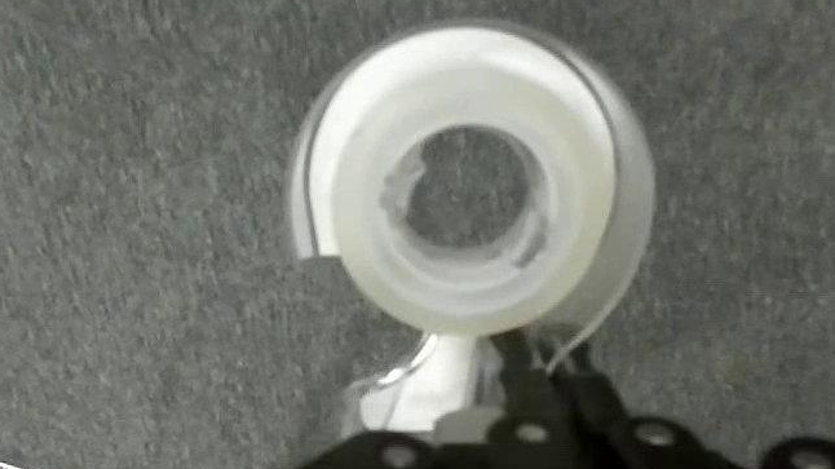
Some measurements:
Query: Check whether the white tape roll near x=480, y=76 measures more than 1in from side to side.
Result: Yes
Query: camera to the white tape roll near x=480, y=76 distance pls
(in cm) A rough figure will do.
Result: 15cm
